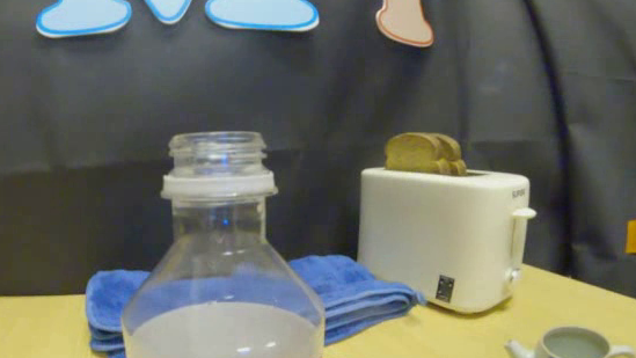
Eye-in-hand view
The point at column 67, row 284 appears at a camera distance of 13 inches.
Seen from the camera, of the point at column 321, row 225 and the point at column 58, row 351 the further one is the point at column 321, row 225.
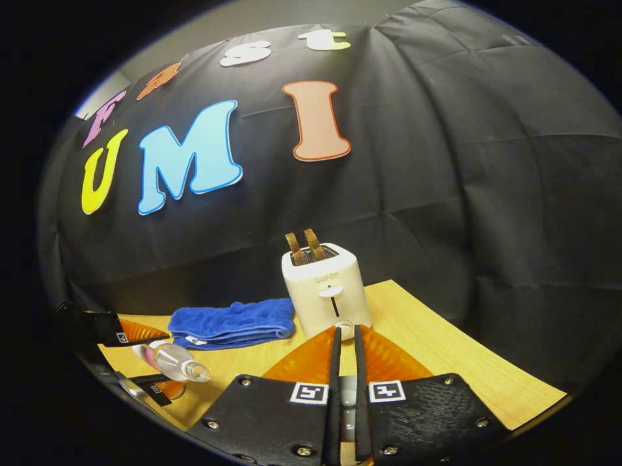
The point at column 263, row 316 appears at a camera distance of 17 inches.
